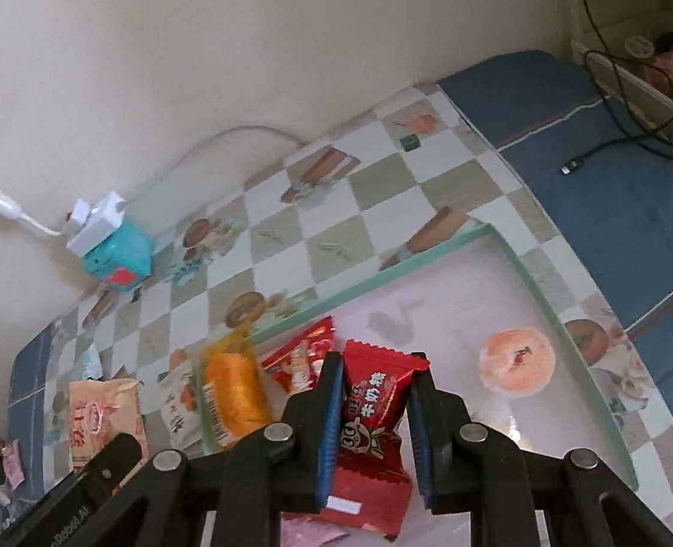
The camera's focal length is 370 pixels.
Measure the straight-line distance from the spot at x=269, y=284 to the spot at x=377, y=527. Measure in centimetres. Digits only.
25.6
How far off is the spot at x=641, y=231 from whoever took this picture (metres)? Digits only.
0.234
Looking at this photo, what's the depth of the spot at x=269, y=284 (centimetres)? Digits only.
38.0
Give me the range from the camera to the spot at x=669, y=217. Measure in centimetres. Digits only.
22.3
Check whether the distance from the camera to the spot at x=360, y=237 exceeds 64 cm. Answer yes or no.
No.
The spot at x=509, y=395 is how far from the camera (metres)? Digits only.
0.197
